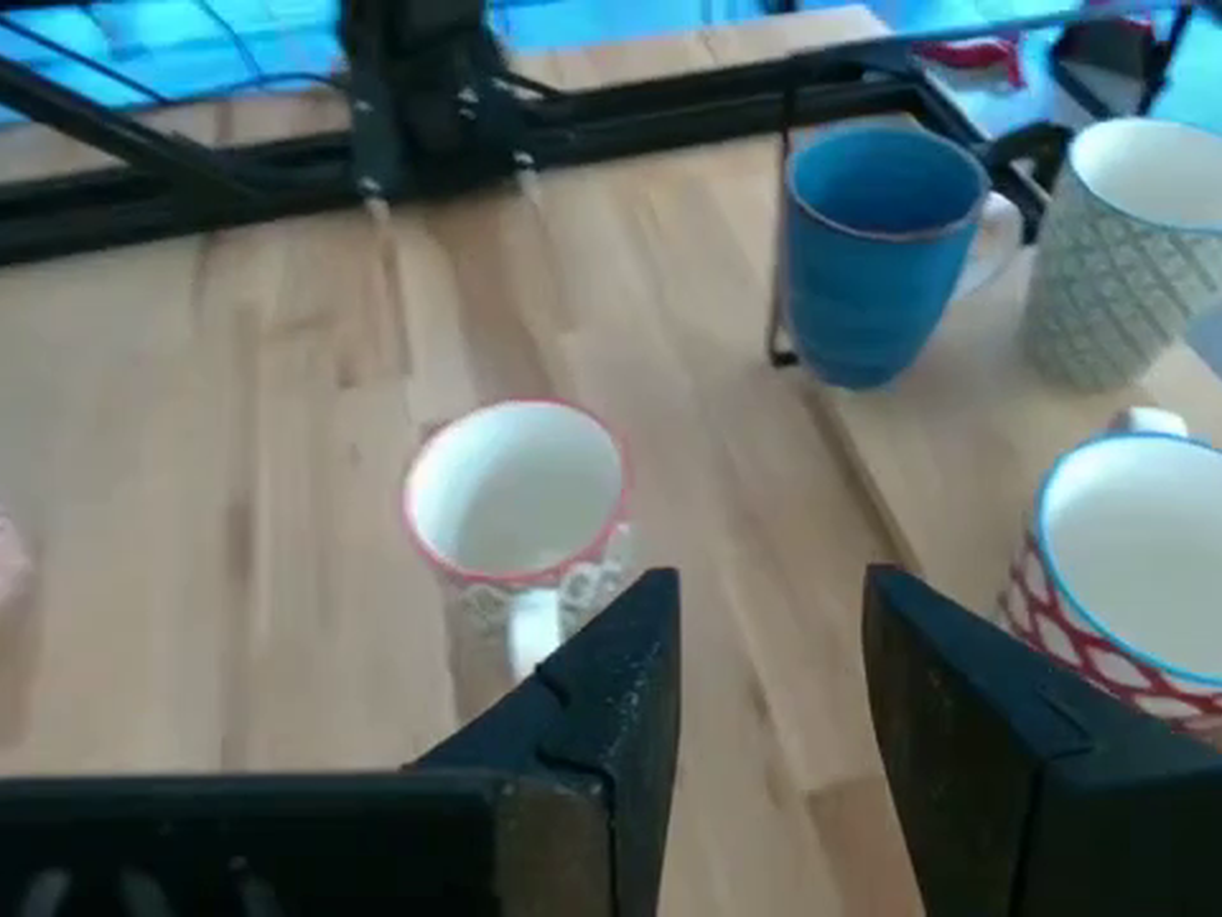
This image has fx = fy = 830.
1. A vertical partition drawn in the image halfway between the red-rimmed white mug located at x=520, y=472 and the blue mug located at x=882, y=182 splits the picture in two. Which part holds the blue mug located at x=882, y=182: right or left?
right
2. Should a rope on the blue mug located at x=882, y=182 be pulled rightwards to centre it in the frame?
no
3. Which of the blue mug located at x=882, y=182 or the red-rimmed white mug located at x=520, y=472 sits with a smaller gap to the image's upper border?
the blue mug
4. In the camera image, which way does the gripper travel when it goes straight from the patterned white mug located at x=1172, y=220 over to the red-rimmed white mug located at x=520, y=472: left or right?
left
